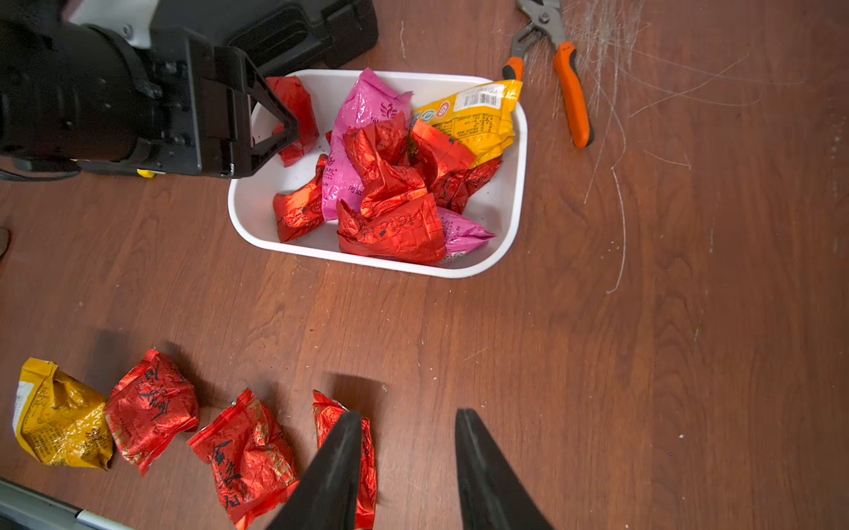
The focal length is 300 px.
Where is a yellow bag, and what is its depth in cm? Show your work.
Position in the image: (60, 425)
Opposite edges: (59, 465), (69, 376)
Apparent span = √((69 − 59)² + (465 − 376)²) = 90 px
Physical span ≈ 7.4 cm
Depth = focal length × physical span / apparent span = 300 × 7.4 / 90 = 24.7 cm
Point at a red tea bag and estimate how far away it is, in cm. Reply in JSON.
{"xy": [151, 407], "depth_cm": 25.9}
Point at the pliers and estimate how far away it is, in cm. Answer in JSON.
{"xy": [537, 28], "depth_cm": 32.7}
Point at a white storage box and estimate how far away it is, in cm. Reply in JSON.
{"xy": [493, 208], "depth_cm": 28.6}
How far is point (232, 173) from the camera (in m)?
0.173
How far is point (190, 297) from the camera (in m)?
0.310
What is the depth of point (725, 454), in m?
0.226
